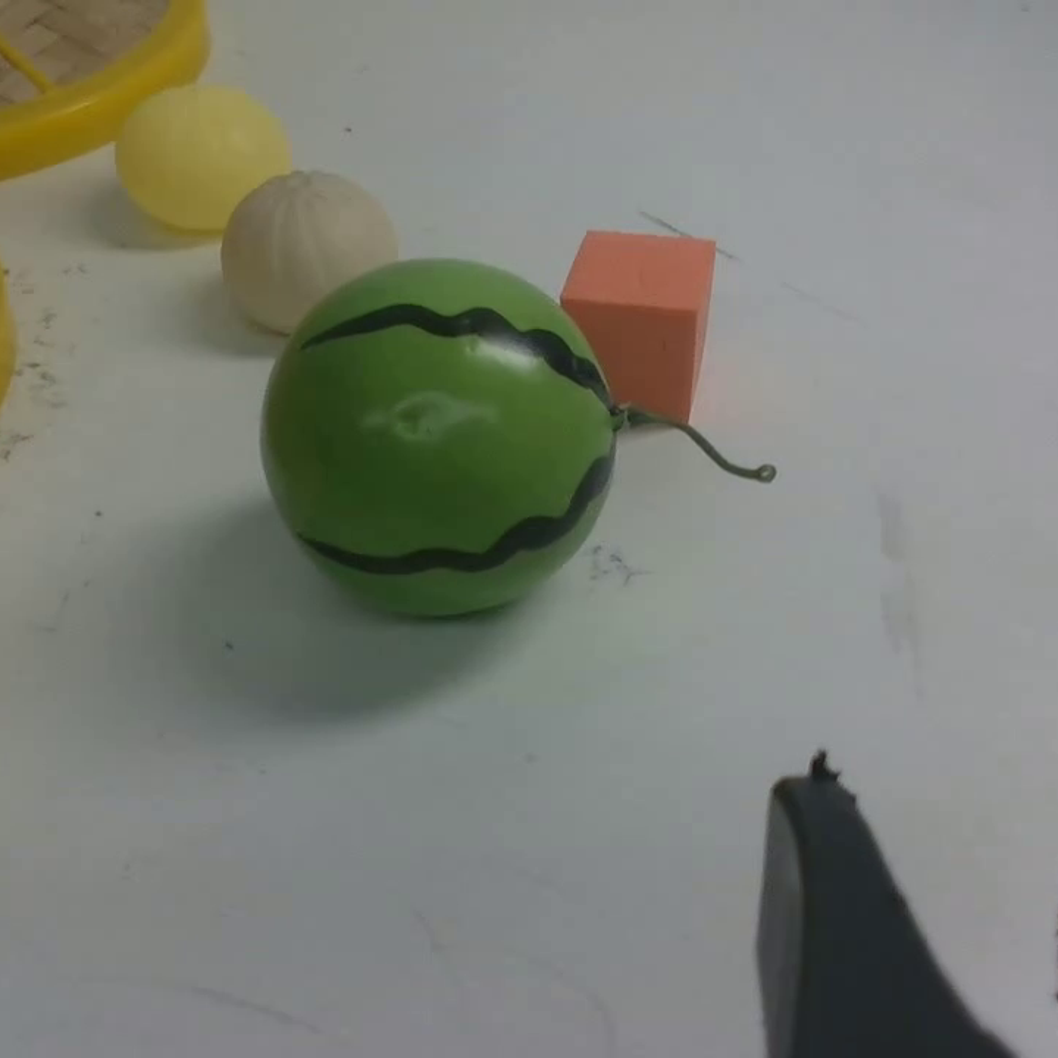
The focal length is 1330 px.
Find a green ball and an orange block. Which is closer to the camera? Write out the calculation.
Green ball: pixel (440, 423), depth ≈ 24.7 cm
Orange block: pixel (635, 299), depth ≈ 31.7 cm
Depths: 24.7 < 31.7
Answer: green ball
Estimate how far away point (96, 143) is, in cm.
46.9
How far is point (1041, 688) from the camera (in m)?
0.27
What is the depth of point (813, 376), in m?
0.35
